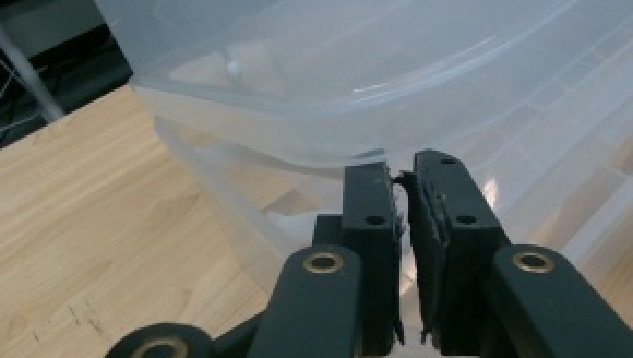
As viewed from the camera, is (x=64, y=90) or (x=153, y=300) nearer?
(x=153, y=300)

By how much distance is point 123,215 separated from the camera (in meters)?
0.331

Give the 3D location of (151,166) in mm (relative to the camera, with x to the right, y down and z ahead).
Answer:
(-120, -8, 363)

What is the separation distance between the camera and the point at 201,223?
0.311 metres

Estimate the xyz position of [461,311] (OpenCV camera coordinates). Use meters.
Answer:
(0.027, 0.024, 0.085)

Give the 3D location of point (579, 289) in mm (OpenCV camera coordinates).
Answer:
(40, 17, 67)

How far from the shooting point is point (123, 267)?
29.7 cm

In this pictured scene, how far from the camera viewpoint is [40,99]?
5.045 feet

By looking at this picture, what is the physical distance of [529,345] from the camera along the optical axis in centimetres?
6.1

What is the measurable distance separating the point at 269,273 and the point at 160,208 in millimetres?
118

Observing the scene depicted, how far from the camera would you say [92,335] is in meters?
0.265

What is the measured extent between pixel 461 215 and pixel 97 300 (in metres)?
0.256

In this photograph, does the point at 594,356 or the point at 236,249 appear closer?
the point at 594,356

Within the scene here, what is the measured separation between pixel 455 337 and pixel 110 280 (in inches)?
10.00

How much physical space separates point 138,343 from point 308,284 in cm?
2.5

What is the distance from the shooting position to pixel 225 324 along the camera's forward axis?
0.837 ft

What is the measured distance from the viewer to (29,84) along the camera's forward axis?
1.502m

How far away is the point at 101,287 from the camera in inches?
11.36

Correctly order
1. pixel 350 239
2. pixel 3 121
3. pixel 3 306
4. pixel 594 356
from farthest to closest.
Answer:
1. pixel 3 121
2. pixel 3 306
3. pixel 350 239
4. pixel 594 356

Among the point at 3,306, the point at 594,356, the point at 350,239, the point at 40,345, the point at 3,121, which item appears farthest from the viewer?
the point at 3,121

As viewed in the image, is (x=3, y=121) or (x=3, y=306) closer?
(x=3, y=306)

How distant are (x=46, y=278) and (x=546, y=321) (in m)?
0.311

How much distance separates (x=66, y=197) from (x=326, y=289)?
333 mm
